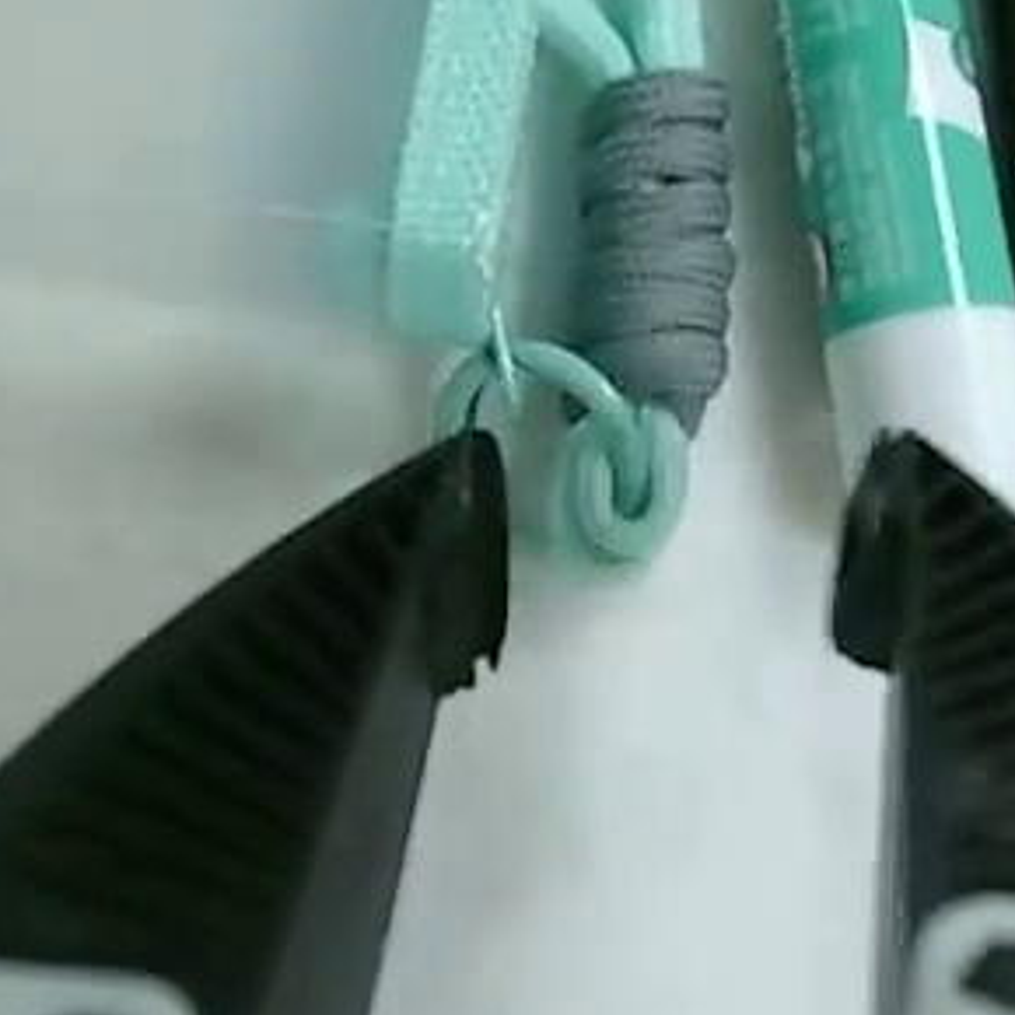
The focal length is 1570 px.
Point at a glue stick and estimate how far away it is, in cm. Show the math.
Location: (925, 327)
Edge pixels: (799, 174), (985, 141)
Apparent size = sqrt((985 - 799)^2 + (174 - 141)^2) = 189 px
Real size ≈ 1.9 cm
Distance from the camera = focal length * real size / apparent size = 1570 * 1.9 / 189 = 15.8 cm
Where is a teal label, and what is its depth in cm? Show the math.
Location: (894, 159)
Edge pixels: (796, 112), (976, 82)
Apparent size = sqrt((976 - 796)^2 + (112 - 82)^2) = 182 px
Real size ≈ 1.8 cm
Distance from the camera = focal length * real size / apparent size = 1570 * 1.8 / 182 = 15.5 cm
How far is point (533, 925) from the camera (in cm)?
15.0
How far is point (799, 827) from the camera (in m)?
0.15
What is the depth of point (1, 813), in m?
0.09
